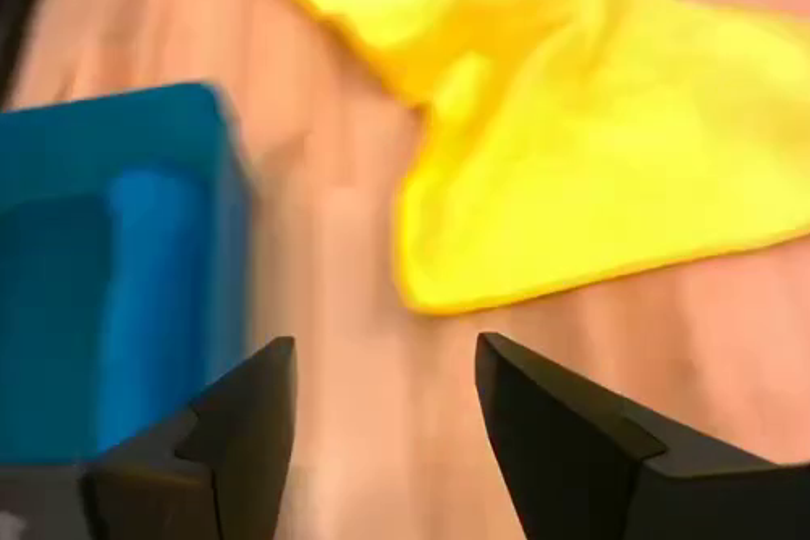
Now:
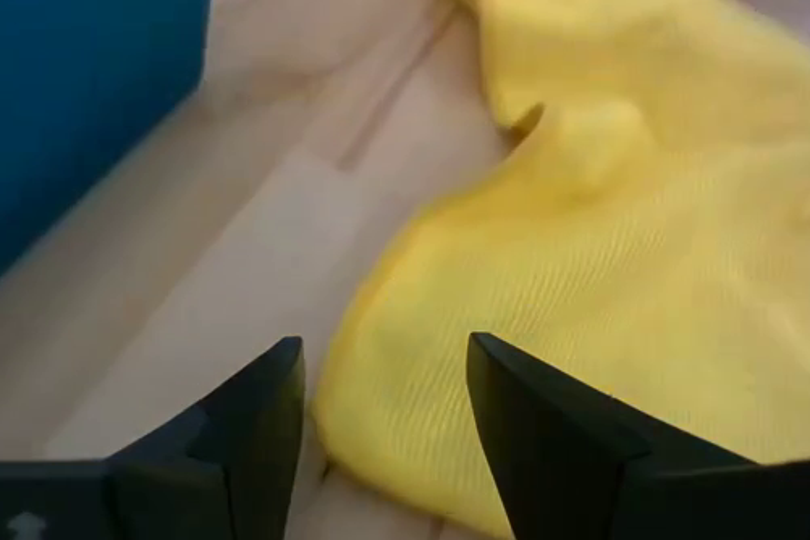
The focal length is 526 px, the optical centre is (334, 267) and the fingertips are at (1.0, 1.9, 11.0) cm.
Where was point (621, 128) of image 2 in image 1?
[473, 77]
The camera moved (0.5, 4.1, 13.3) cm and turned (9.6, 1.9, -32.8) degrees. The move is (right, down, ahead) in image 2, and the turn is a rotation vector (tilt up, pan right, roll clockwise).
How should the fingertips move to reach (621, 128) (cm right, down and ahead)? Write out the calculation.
Match in image 1: (473, 77)
Lens distortion: small
Without the rotation = (473, 77) rotated by (-9.6, -1.9, 32.8) degrees = (505, 263)
Shift in y = 263 - 128 = 135 px
Pixels from centre = 263 - 267 = -4 px
Depth = (focal length * move down - pixels from centre * move ahead) / shift = (526 * 4.1 - (-4) * 13.3) / 135 = (2156.6 - (-53.2)) / 135 = 2209.8 / 135 = 16.4 cm
Right of the camera ~ 9.1 cm
Down from the camera ~ -4.4 cm
From the fingertips = (right, down, depth) - fingertips = (9.1, -4.4, 16.4) - (1.0, 1.9, 11.0) = (8.1, -6.3, 5.4) cm
Is that point where the fingertips would close? no
